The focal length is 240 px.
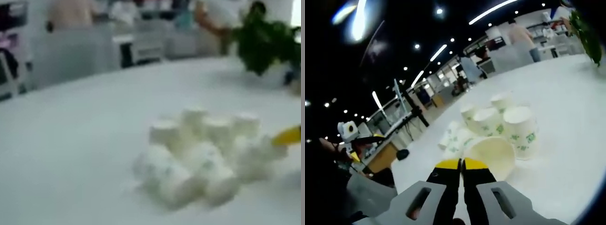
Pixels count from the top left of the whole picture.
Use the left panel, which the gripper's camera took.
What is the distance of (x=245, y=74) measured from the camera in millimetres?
1070

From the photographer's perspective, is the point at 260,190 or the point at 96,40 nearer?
the point at 260,190

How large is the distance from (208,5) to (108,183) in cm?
149.6

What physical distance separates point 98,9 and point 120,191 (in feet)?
16.564

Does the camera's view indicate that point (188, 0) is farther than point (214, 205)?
Yes

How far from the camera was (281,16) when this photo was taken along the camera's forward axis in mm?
4980

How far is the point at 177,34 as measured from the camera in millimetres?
3060

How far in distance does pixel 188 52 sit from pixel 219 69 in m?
2.046

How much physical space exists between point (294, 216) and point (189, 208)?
16.4cm

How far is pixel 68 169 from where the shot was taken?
0.453 m

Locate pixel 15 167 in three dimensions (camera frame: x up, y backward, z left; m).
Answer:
(-0.109, -0.470, 0.319)

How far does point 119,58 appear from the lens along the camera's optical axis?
294.9cm

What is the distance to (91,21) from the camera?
2.379 meters

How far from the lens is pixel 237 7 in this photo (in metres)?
1.504

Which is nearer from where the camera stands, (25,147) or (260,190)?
(260,190)

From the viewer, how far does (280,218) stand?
0.279m

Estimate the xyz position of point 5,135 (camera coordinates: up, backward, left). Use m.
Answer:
(-0.051, -0.636, 0.461)
